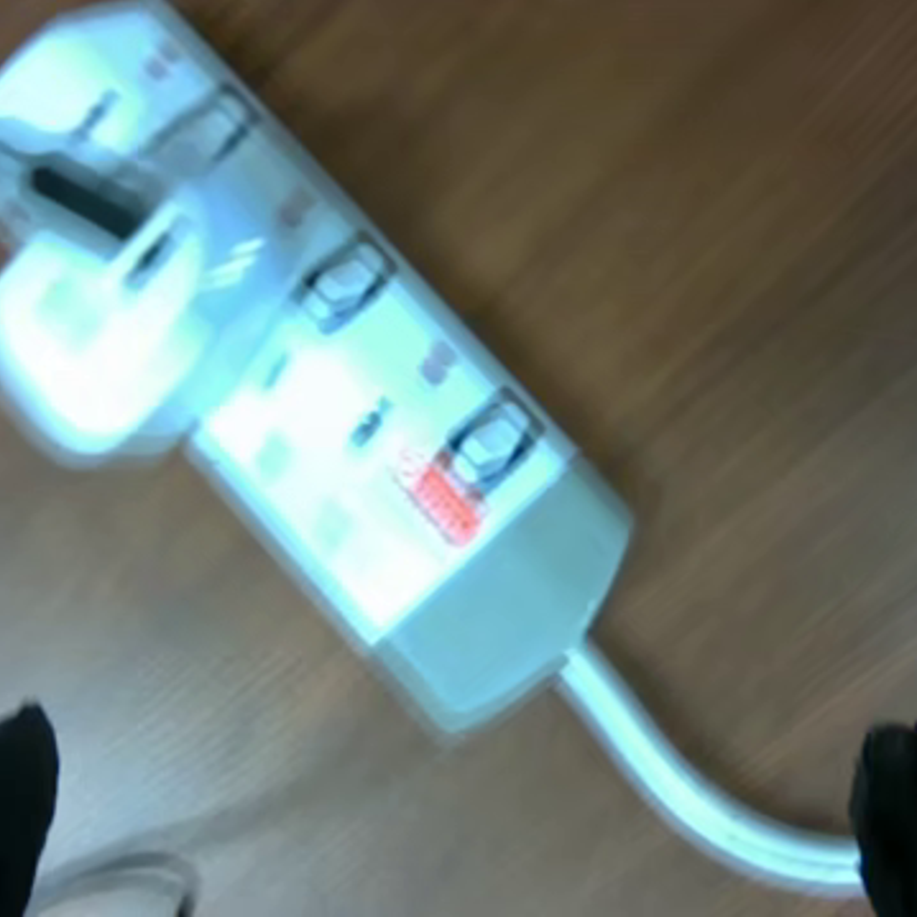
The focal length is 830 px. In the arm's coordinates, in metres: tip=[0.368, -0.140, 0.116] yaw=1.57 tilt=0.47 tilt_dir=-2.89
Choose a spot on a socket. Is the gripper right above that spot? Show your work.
Socket: at (318, 417)
Going straight down, the gripper lands at: (511, 614)
Offset right in the image ≈ -0.047 m
Offset up in the image ≈ 0.046 m
Image right, in the arm's axes = (cos(yaw), sin(yaw)) = (cos(1.57), sin(1.57)) = (0.001, 1.000)
Image up, in the arm's axes = (-sin(yaw), cos(yaw)) = (-1.000, 0.001)
Move = offset right × image right + offset up × image up = -0.047 × (0.001, 1.000) + 0.046 × (-1.000, 0.001) = (-0.046, -0.047) m
Goal = tip + move = (0.368, -0.140) + (-0.046, -0.047) = (0.322, -0.187) m
Length of the move = √((-0.046)² + (-0.047)²) = 0.066 m
Lined up (within 0.02 m)? 0.066 ≥ 0.02, so no
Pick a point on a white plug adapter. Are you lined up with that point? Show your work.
White plug adapter: at (98, 361)
Going straight down, the gripper lands at: (511, 614)
Offset right in the image ≈ -0.088 m
Offset up in the image ≈ 0.057 m
Image right, in the arm's axes = (cos(yaw), sin(yaw)) = (cos(1.57), sin(1.57)) = (0.001, 1.000)
Image up, in the arm's axes = (-sin(yaw), cos(yaw)) = (-1.000, 0.001)
Move = offset right × image right + offset up × image up = -0.088 × (0.001, 1.000) + 0.057 × (-1.000, 0.001) = (-0.057, -0.088) m
Goal = tip + move = (0.368, -0.140) + (-0.057, -0.088) = (0.311, -0.228) m
Length of the move = √((-0.057)² + (-0.088)²) = 0.105 m
Lined up (within 0.02 m)? 0.105 ≥ 0.02, so no
